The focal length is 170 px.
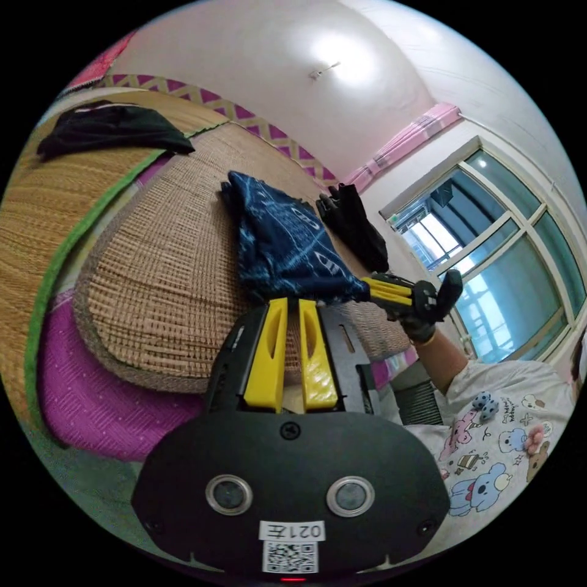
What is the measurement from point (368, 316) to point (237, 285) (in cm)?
37.3

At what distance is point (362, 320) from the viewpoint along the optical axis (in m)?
0.411

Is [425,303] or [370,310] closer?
[425,303]

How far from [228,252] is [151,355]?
0.545 feet

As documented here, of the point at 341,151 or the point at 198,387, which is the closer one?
the point at 198,387

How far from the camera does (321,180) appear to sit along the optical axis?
1.745m

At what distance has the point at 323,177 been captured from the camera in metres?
1.709

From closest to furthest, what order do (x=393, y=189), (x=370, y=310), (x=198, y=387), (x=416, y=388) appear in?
(x=198, y=387) → (x=370, y=310) → (x=416, y=388) → (x=393, y=189)

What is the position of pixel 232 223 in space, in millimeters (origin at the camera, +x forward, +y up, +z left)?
(266, 129, 110)

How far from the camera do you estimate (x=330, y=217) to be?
25.00 inches

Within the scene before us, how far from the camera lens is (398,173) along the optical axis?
132.0 centimetres

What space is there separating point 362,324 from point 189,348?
0.370m

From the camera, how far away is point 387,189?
1.419m

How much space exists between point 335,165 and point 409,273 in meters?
1.449

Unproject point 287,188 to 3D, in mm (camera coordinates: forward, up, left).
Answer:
(619, 453, 37)

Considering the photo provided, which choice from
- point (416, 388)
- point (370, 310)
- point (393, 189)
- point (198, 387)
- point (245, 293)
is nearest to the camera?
point (198, 387)

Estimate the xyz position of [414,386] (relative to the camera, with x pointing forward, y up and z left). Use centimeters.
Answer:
(98.1, -64.0, -86.4)

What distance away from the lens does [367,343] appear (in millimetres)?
367

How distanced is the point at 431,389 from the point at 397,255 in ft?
3.608

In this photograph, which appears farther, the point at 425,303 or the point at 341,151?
the point at 341,151

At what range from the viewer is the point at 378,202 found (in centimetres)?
149.6

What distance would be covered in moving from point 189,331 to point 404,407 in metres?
1.462

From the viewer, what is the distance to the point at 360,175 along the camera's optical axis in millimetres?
1501
